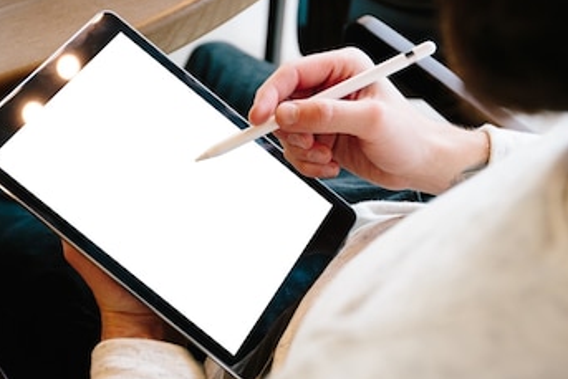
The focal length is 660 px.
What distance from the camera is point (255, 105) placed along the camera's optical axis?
22.1 inches

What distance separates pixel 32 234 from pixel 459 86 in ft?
1.52

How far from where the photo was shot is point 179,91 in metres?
0.57

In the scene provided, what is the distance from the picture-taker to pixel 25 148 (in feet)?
1.59

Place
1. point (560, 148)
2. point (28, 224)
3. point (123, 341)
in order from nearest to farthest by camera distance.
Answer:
1. point (560, 148)
2. point (123, 341)
3. point (28, 224)

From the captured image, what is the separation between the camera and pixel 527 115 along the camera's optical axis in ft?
1.05

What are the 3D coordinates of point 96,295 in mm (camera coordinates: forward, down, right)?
(553, 90, -159)

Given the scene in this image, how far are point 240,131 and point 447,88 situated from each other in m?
0.25

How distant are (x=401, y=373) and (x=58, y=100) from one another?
0.36m

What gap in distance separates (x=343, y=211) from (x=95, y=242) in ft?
0.73

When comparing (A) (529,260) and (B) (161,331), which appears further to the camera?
(B) (161,331)

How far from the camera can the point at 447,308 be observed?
0.86ft

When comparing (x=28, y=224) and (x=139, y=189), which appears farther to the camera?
(x=28, y=224)

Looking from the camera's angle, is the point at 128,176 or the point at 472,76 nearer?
the point at 472,76

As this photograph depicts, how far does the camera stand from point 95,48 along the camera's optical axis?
20.2 inches

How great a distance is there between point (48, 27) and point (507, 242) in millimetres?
408

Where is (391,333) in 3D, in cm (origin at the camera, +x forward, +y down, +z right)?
(27, 6, 4)

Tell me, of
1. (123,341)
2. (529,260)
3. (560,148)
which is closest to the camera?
(529,260)

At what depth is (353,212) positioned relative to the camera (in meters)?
0.60

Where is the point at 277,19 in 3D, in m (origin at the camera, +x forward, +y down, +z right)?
(1.17, -0.30, -0.01)

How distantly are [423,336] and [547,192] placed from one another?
0.08 meters

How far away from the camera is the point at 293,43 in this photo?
5.21 ft

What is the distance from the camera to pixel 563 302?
25cm
